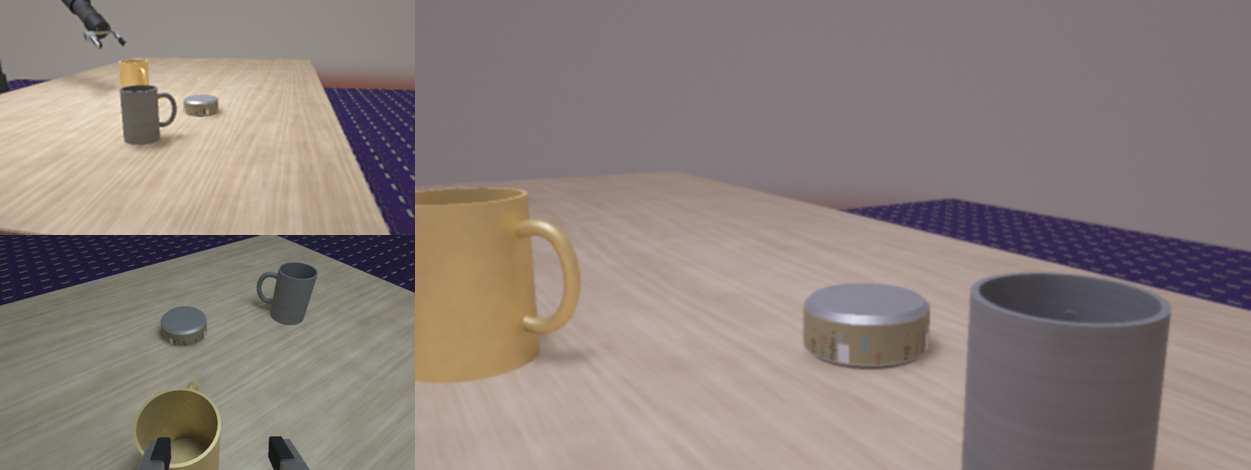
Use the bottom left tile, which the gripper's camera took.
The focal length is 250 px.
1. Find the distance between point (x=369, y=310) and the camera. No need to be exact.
Its depth is about 53 cm.
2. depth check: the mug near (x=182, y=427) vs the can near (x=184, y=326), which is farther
The can, by depth.
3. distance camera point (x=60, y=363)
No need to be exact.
I'd estimate 43 cm.
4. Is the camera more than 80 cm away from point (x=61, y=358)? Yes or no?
no
